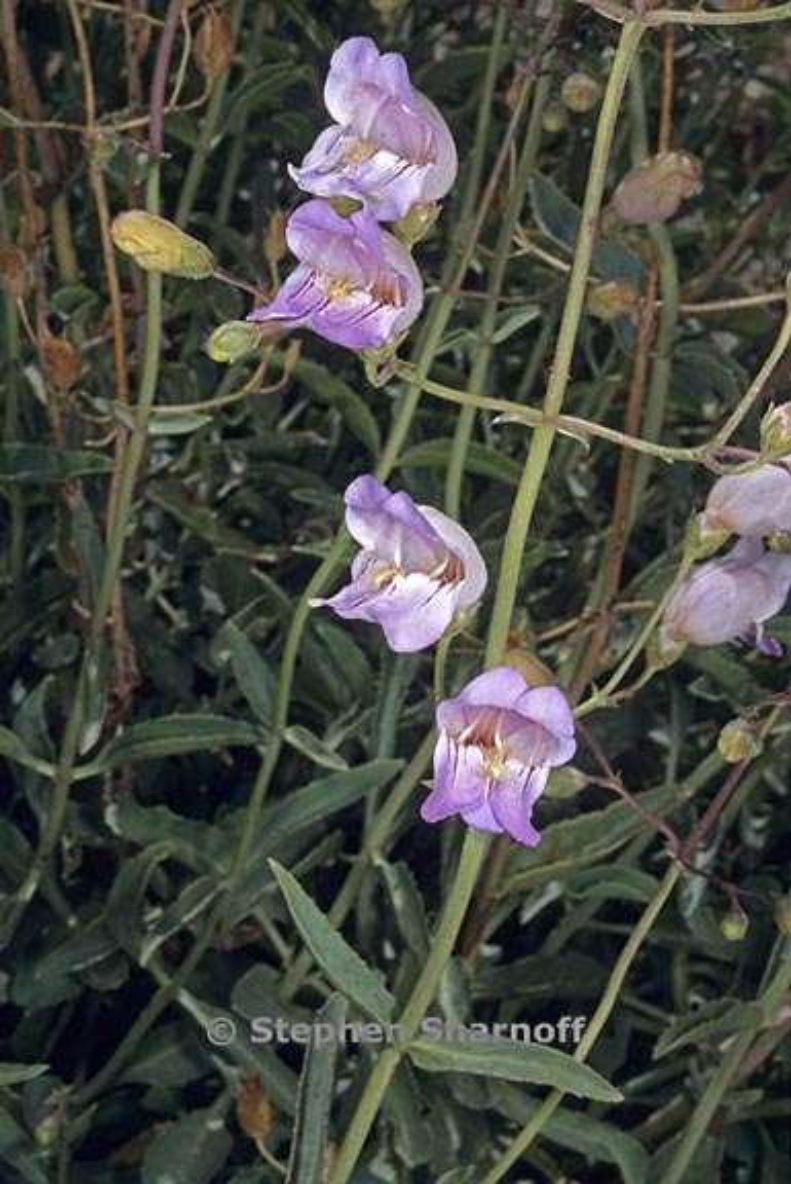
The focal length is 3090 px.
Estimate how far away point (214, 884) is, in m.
0.609
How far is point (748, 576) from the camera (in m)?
0.524
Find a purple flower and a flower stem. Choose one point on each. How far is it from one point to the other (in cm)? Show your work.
Purple flower: at (498, 753), depth: about 47.6 cm
Flower stem: at (502, 613), depth: about 47.1 cm
Gap across the image: about 2.2 cm
Depth gap = 47.6 - 47.1 = 0.5 cm
Straight-line distance = sqrt(gap across the image^2 + depth gap^2) = sqrt(2.2^2 + 0.5^2) = 2.3 cm
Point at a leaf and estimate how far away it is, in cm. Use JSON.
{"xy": [512, 1065], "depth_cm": 50.2}
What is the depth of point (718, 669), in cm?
62.5
